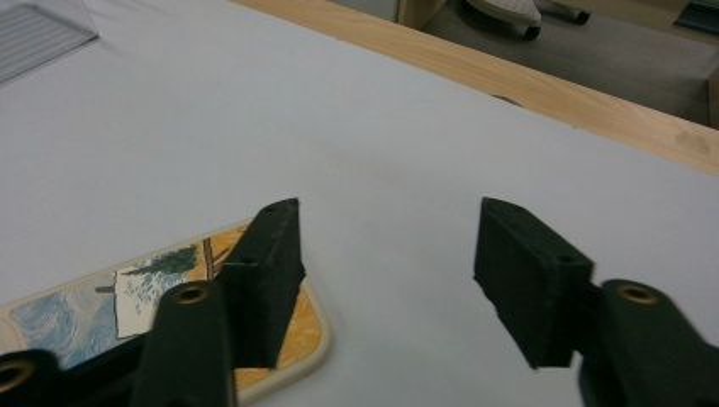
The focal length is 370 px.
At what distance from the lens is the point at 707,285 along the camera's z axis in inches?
7.51

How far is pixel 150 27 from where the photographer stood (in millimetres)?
315

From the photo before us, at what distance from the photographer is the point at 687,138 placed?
0.980ft

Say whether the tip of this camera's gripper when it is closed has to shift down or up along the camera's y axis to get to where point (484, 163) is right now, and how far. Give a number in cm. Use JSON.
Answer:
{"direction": "up", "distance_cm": 3.2}

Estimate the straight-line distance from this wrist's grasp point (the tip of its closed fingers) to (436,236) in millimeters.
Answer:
95

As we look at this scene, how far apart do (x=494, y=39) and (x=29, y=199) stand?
68.93 inches

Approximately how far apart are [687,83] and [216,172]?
1.950 meters

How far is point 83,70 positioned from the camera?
27.2 cm

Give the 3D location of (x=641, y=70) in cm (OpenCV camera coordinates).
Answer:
(117.8, -55.3, 151.9)

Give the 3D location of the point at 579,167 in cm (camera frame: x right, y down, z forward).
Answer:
(14.5, -2.4, 24.1)

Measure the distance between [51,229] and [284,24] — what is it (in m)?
0.244

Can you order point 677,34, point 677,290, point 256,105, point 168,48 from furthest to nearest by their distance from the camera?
point 677,34
point 168,48
point 256,105
point 677,290

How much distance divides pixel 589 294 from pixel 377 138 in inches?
7.32

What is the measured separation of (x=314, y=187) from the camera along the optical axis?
0.711ft

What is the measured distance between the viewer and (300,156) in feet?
0.757

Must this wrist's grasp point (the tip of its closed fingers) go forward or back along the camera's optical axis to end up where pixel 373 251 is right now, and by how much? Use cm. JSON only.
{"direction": "forward", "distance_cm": 8.0}

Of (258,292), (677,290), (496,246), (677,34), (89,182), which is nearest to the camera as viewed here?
(258,292)

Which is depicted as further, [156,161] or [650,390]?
[156,161]

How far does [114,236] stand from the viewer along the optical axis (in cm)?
18.8

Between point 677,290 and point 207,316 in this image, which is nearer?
point 207,316

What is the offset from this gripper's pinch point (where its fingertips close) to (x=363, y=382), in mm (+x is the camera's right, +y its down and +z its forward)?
(-7, 68, 41)

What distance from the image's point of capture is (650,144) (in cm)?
29.0

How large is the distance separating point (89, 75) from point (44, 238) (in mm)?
145

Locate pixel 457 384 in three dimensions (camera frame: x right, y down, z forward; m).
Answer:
(0.042, 0.077, 0.155)

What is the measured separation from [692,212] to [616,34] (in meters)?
1.942

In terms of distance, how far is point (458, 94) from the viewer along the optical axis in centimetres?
28.1

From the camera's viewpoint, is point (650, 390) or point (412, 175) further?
point (412, 175)
